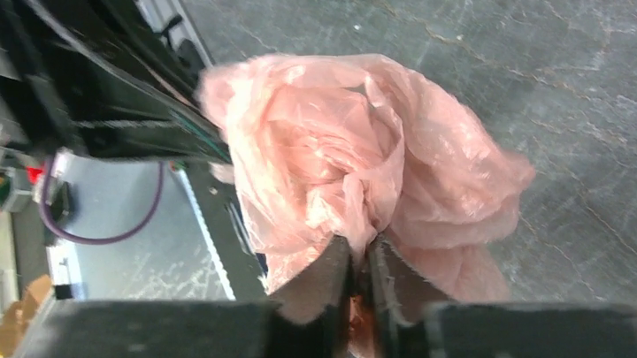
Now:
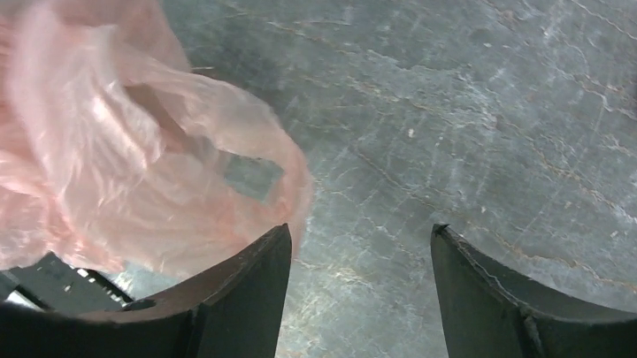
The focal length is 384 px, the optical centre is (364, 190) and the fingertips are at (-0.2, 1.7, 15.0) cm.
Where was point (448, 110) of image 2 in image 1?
out of view
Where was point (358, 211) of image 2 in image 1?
[575, 272]
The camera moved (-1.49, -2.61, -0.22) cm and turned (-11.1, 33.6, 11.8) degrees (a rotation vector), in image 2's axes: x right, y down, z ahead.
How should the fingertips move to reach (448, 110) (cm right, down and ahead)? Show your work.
In image 1: out of view, so can't triangulate
Depth ≈ 25.3 cm
Right of the camera = (x − centre x) × depth ÷ focal length = (448 − 364) × 25.3 ÷ 384 = 5.5 cm
Down from the camera = (y − centre y) × depth ÷ focal length = (110 − 190) × 25.3 ÷ 384 = -5.3 cm
From the fingertips = (right, down, depth) − fingertips = (5.5, -5.3, 25.3) − (-0.2, 1.7, 15.0) = (5.7, -7.0, 10.3) cm
Would closing now pinch that exact spot? no
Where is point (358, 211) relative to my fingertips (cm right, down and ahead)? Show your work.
In image 1: (575, 272)
Lens distortion: small
Without the rotation = (575, 272) rotated by (11.1, -33.6, -11.8) degrees = (334, 173)
Shift in y = 173 − 211 = -38 px
Pixels from centre = 173 − 190 = -17 px
Depth = (focal length × move down − pixels from centre × move ahead) ÷ shift = (384 × (-2.61) − (-17) × (-0.22)) ÷ (-38) = (-1002.24 − 3.74) ÷ (-38) = -1005.98 ÷ (-38) = 26.5 cm
Right of the camera = (x − centre x) × depth ÷ focal length = (358 − 364) × 26.5 ÷ 384 = -0.4 cm
Down from the camera = (y − centre y) × depth ÷ focal length = (211 − 190) × 26.5 ÷ 384 = 1.4 cm
From the fingertips = (right, down, depth) − fingertips = (-0.4, 1.4, 26.5) − (-0.2, 1.7, 15.0) = (-0.2, -0.3, 11.5) cm
Would closing now pinch that exact spot? no
